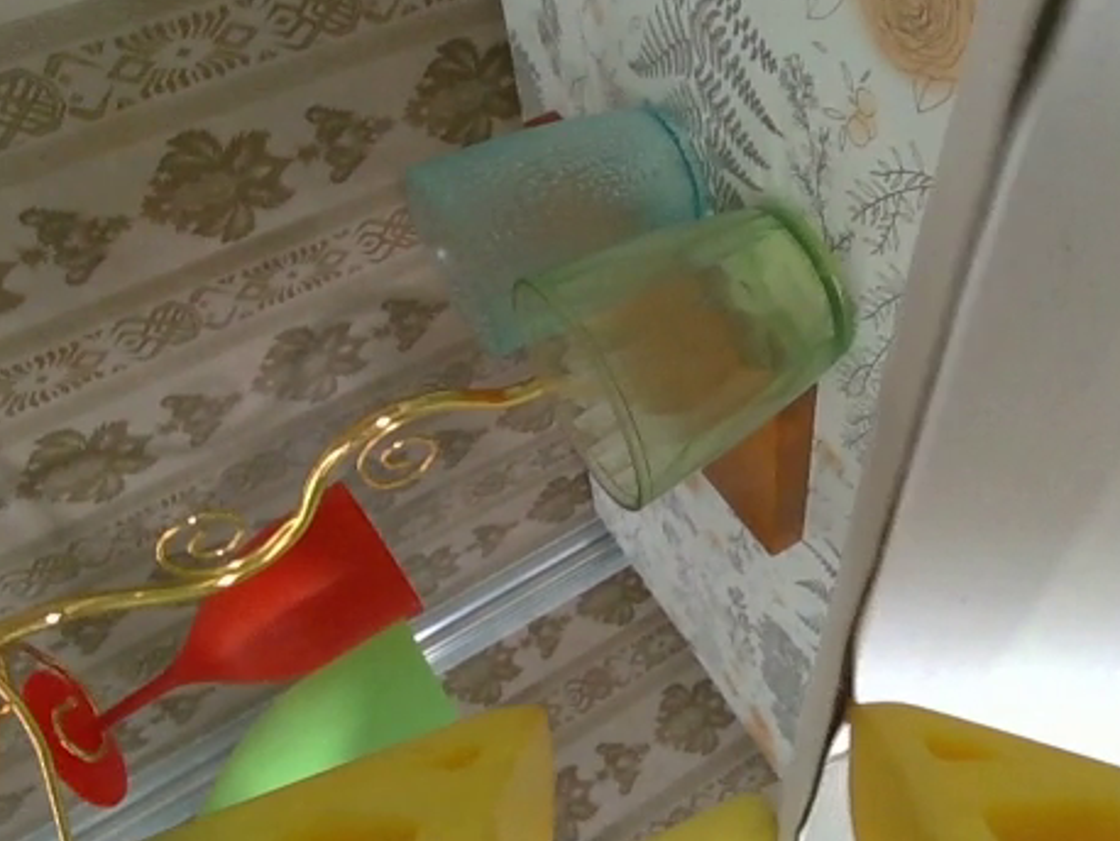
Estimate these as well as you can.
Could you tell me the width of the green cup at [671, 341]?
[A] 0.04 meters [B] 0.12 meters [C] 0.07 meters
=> [C] 0.07 meters
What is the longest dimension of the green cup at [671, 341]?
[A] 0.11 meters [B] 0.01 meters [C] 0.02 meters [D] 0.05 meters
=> [A] 0.11 meters
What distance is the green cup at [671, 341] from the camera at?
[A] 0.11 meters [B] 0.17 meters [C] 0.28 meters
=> [C] 0.28 meters
